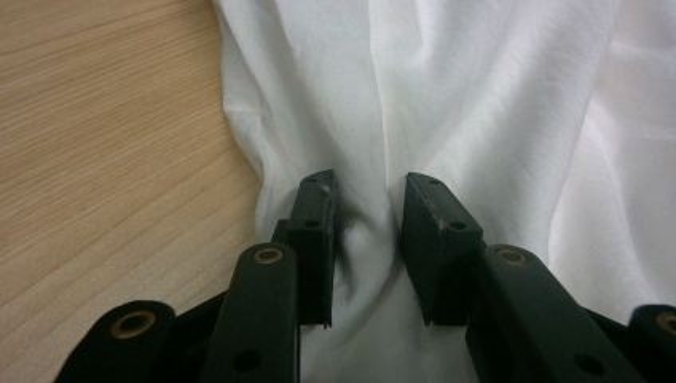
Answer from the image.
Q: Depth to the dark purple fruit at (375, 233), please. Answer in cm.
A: not in the image
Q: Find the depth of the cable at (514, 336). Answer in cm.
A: not found
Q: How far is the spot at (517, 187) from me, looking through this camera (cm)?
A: about 12 cm
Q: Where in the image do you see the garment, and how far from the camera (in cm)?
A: (306, 117), 11 cm
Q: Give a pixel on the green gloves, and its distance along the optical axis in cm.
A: no green gloves visible
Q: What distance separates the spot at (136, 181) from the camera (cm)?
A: about 12 cm
